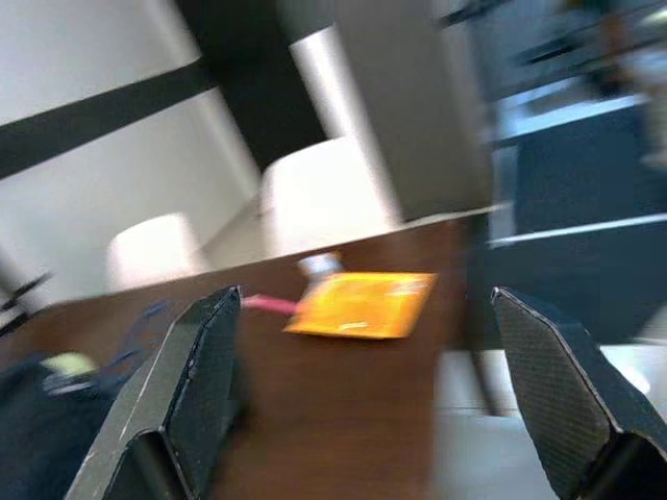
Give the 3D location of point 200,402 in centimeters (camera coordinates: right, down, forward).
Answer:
(-2.5, 2.9, 7.7)

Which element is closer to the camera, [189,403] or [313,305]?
[189,403]

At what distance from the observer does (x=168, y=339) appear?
8.5cm

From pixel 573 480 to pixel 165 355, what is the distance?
7.8 cm

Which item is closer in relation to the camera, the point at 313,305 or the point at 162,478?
the point at 162,478

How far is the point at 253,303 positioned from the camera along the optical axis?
702 mm

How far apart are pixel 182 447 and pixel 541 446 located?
0.070m

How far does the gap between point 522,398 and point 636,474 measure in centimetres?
2.9

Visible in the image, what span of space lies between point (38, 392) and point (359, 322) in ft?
1.057

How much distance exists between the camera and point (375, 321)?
1.647ft

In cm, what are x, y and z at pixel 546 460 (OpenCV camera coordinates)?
(4.2, 4.3, 8.3)

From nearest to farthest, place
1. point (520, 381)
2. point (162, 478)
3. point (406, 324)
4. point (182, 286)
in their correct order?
point (162, 478) < point (520, 381) < point (406, 324) < point (182, 286)

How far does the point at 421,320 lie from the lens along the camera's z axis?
0.488 meters

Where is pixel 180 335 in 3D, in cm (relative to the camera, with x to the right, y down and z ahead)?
(-3.1, 1.8, 8.5)

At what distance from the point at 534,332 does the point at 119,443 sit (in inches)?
3.18

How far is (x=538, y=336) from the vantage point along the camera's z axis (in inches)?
3.47

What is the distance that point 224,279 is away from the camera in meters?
0.851

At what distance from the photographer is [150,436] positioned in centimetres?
6.5

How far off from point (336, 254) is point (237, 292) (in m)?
0.641

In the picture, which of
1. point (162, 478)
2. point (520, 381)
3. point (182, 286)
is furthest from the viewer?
point (182, 286)

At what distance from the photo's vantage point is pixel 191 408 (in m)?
0.074

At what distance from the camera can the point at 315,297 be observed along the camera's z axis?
0.610m

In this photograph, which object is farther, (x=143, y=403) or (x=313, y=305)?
(x=313, y=305)
